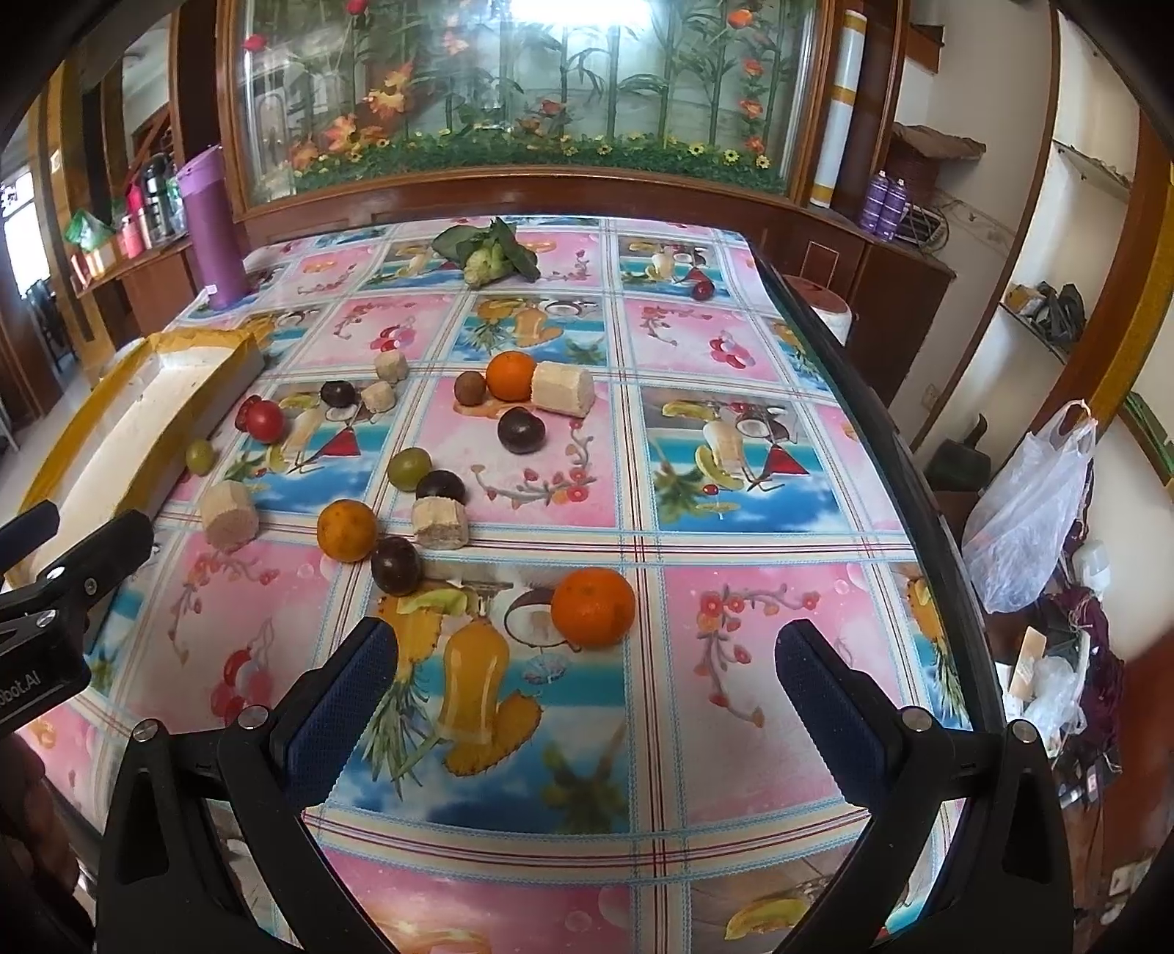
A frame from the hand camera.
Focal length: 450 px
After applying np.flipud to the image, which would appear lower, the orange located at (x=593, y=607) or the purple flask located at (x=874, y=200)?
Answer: the purple flask
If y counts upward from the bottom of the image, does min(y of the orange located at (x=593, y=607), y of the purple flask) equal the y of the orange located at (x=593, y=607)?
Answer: yes
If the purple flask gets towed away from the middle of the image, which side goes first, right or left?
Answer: right
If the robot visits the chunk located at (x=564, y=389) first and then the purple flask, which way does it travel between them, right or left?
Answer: right
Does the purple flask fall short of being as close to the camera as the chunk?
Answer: yes
